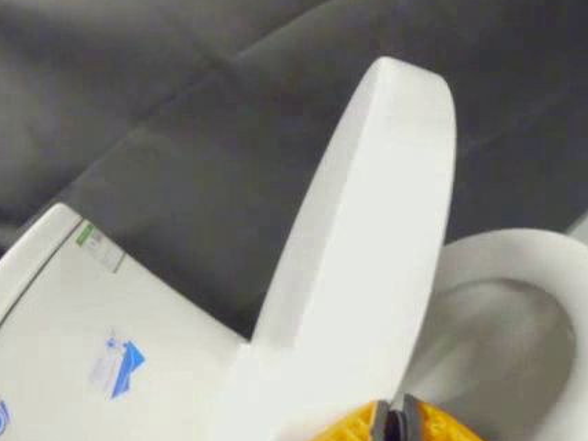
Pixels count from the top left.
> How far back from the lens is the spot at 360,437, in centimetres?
approx. 11.0 cm
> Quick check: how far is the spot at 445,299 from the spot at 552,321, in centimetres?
approx. 10.9 cm
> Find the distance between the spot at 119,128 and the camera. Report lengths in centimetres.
approx. 62.9 cm
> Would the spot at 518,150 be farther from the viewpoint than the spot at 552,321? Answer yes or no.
yes
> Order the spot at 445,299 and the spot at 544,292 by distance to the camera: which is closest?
the spot at 544,292
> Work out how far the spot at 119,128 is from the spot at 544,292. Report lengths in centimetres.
approx. 60.3 cm
